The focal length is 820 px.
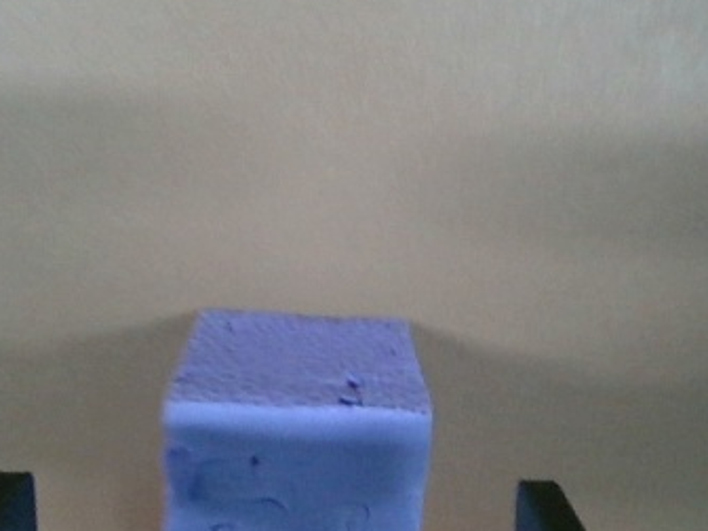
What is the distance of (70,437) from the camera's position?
0.782ft

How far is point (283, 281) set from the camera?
22.9cm

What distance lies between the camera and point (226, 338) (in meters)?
0.209

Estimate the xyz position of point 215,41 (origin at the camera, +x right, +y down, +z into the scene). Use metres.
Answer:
(-0.037, -0.059, 0.211)

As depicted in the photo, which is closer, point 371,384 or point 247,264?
point 371,384

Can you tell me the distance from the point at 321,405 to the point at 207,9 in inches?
4.26

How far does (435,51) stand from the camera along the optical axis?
0.215 metres

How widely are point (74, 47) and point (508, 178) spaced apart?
0.400 ft

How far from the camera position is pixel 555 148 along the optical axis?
22.3 centimetres

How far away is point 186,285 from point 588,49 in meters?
0.127

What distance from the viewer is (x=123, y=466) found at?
0.792 ft

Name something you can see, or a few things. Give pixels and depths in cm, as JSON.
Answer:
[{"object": "purple block", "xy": [293, 483], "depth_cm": 17.1}]

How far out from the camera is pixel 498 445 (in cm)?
24.6

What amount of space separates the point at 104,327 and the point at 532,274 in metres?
0.122

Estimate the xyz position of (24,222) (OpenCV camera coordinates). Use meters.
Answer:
(-0.091, -0.012, 0.221)

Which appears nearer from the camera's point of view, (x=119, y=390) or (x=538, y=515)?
(x=538, y=515)

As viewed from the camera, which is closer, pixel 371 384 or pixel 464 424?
pixel 371 384

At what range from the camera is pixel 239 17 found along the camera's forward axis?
0.210m
